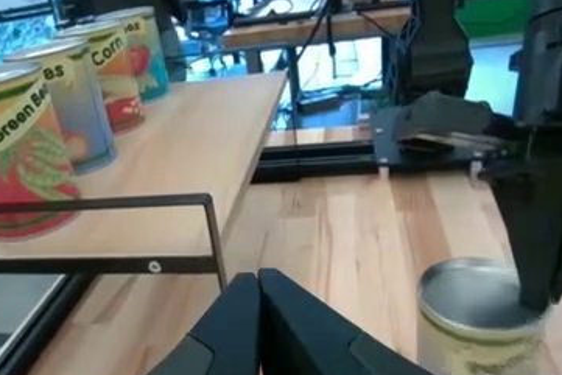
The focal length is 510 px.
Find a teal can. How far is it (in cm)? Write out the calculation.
Location: (137, 19)
Endpoints: (124, 10), (167, 92)
Size in pixels = √((167 − 124)² + (92 − 10)²) = 93 px
Physical size ≈ 10.1 cm
Depth = focal length × physical size ÷ size in pixels = 510 × 10.1 ÷ 93 = 55.4 cm
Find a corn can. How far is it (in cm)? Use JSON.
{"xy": [103, 33], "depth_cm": 44.7}
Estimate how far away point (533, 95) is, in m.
0.284
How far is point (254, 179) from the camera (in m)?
0.691
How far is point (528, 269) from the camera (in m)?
0.288
